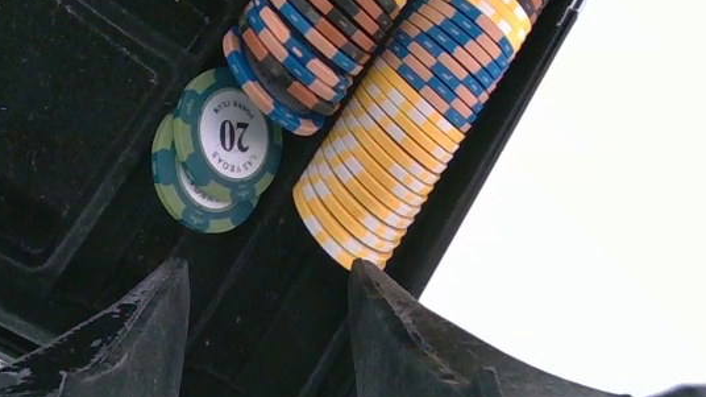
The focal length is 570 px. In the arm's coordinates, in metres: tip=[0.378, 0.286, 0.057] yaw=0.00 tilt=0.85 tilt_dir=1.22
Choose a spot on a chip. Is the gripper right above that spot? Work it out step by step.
Chip: at (206, 214)
Where the gripper would land: (238, 251)
Gap right in the image ≈ -0.011 m
Gap up in the image ≈ 0.013 m
Image right, in the arm's axes = (cos(yaw), sin(yaw)) = (cos(0.00), sin(0.00)) = (1.000, 0.000)
Image up, in the arm's axes = (-sin(yaw), cos(yaw)) = (0.000, 1.000)
Move = gap right * image right + gap up * image up = -0.011 * (1.000, 0.000) + 0.013 * (0.000, 1.000) = (-0.011, 0.013) m
Goal = tip + move = (0.378, 0.286) + (-0.011, 0.013) = (0.367, 0.299) m
Length of the move = sqrt((-0.011)^2 + 0.013^2) = 0.017 m
Lined up (within 0.02 m)? 0.017 < 0.02, so yes
